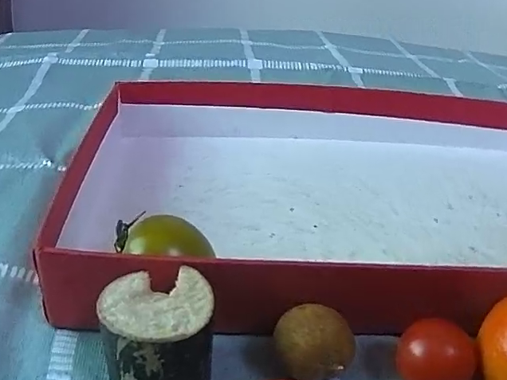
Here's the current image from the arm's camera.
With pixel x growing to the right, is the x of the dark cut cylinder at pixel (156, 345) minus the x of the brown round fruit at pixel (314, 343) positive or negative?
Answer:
negative
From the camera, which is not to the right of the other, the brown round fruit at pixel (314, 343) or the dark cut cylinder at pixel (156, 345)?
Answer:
the dark cut cylinder
